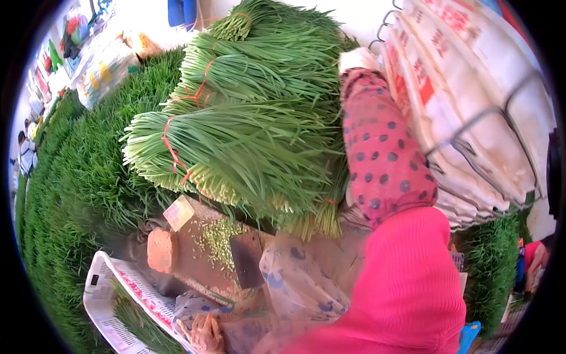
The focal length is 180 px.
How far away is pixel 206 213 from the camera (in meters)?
0.617

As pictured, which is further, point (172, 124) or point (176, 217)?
point (176, 217)

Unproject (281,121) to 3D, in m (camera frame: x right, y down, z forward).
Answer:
(-0.007, -0.109, 0.373)

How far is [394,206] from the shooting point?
15.8 cm

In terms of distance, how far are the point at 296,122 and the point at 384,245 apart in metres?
0.298

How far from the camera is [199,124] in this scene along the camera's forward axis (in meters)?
0.324

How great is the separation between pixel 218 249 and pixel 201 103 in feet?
1.598

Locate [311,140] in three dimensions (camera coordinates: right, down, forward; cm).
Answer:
(5.9, -7.3, 40.2)

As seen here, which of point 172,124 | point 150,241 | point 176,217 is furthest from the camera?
point 176,217

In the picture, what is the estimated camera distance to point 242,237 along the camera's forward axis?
0.579 meters

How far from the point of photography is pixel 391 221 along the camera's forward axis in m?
0.155

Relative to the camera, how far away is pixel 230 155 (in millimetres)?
321

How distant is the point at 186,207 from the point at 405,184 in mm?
691

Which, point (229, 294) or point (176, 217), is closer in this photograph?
point (229, 294)

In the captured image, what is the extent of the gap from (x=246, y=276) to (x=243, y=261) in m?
0.054

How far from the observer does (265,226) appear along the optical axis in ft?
1.999

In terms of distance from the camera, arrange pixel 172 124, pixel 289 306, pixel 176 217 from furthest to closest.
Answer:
pixel 176 217 → pixel 289 306 → pixel 172 124

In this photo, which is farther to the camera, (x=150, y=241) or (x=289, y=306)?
(x=150, y=241)

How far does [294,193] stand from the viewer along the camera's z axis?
363 millimetres

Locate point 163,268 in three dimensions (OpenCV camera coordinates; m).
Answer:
(-0.413, 0.327, 0.449)

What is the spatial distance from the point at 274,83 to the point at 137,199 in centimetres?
71.9

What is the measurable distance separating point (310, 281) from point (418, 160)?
363 mm

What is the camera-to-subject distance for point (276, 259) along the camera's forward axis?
0.420 metres
